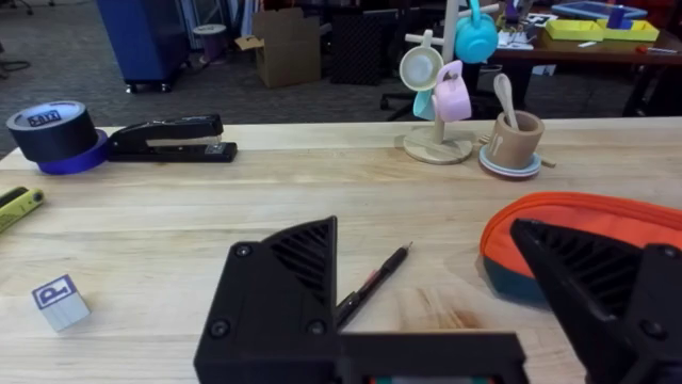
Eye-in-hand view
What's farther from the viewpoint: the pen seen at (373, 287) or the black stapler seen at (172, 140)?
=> black stapler
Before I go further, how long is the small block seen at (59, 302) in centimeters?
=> 4.2
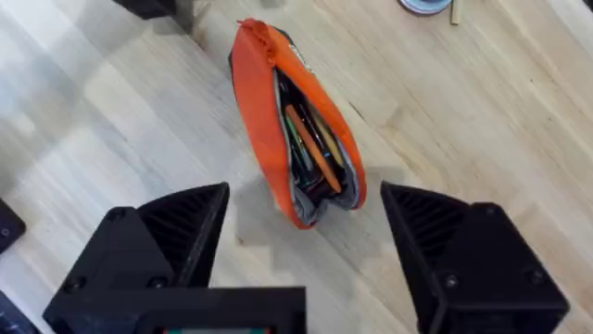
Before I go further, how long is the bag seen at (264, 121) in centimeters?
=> 21.0
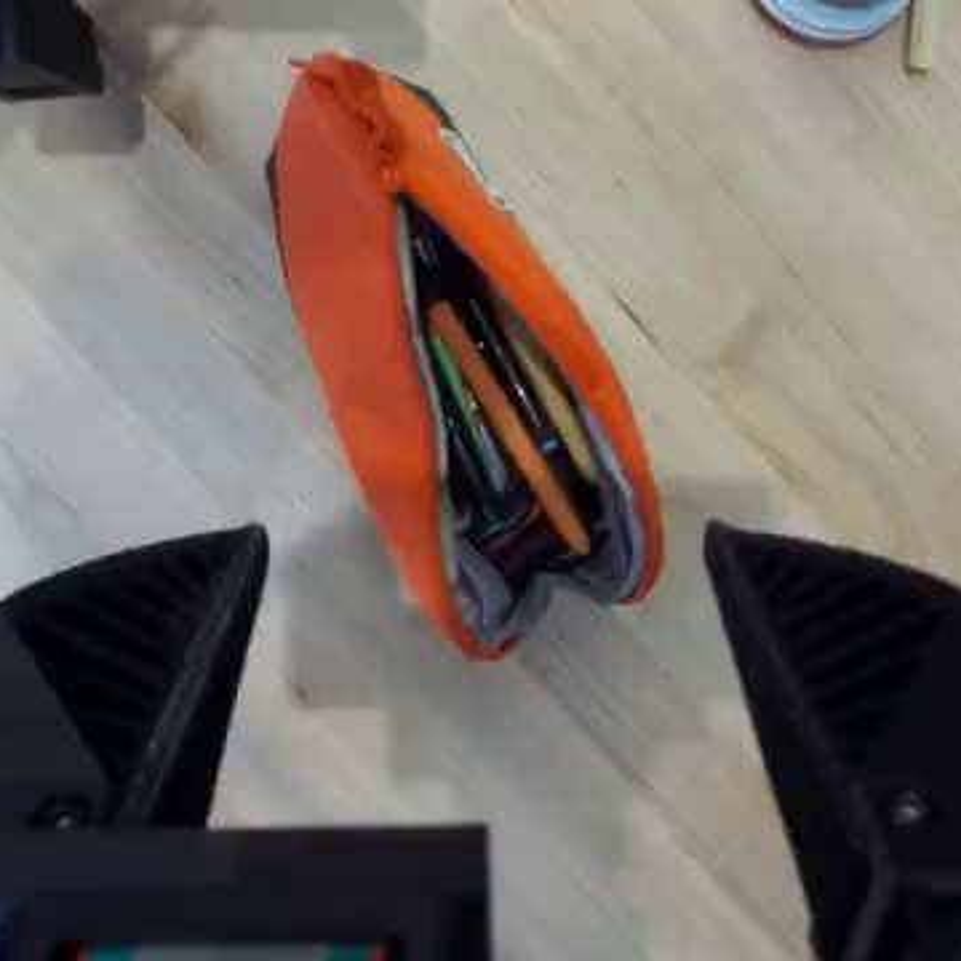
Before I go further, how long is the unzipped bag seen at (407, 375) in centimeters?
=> 21.3
